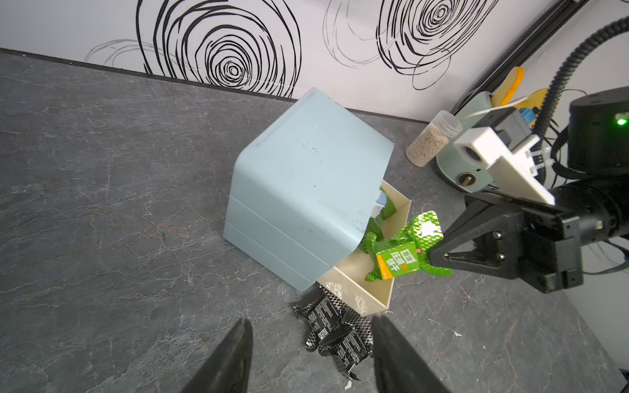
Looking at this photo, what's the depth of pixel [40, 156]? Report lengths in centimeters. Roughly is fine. Around 29 centimeters
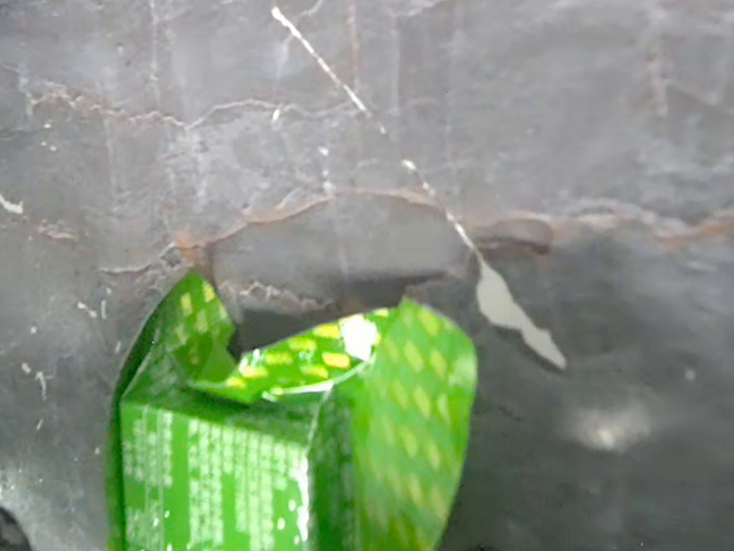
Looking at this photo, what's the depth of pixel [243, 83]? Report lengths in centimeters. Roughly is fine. Around 13 centimeters
